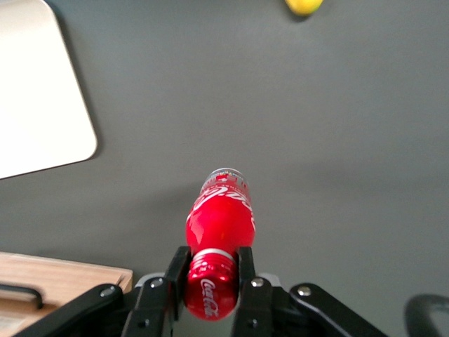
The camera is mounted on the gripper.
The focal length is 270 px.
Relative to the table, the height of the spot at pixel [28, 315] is one hundred fifty-six millimetres.
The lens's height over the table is four hundred seventy-two millimetres.
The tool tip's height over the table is three hundred thirty-two millimetres.
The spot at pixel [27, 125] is zero millimetres above the table.
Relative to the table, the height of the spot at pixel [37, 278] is seventy-five millimetres.
